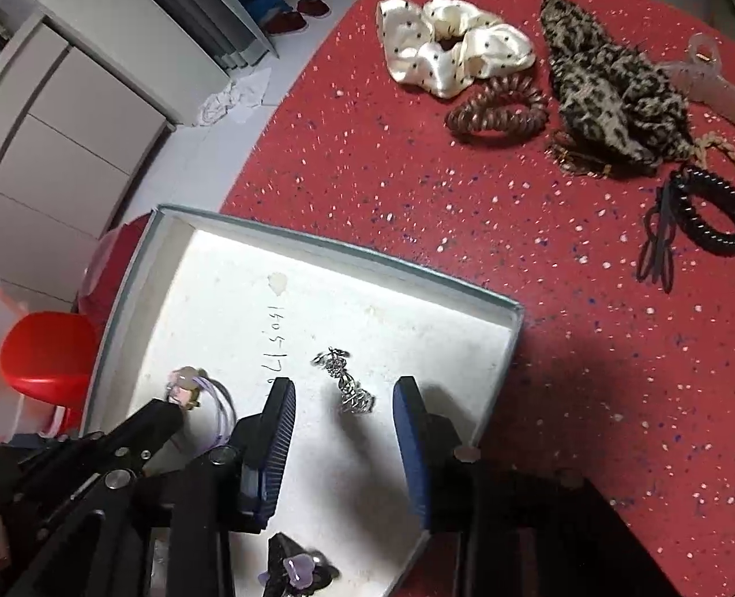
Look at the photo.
how far away is the spot at (x=216, y=278) from the camera in this shot
Answer: 197mm
Please identify which of the spot at (x=310, y=530) and the spot at (x=102, y=44) is nearest the camera.
Answer: the spot at (x=310, y=530)
how far apart the spot at (x=216, y=278) and the spot at (x=625, y=311)
Answer: 216mm
Tell me how far into the scene the spot at (x=295, y=169) sits, measured from the camera.
Answer: 204mm
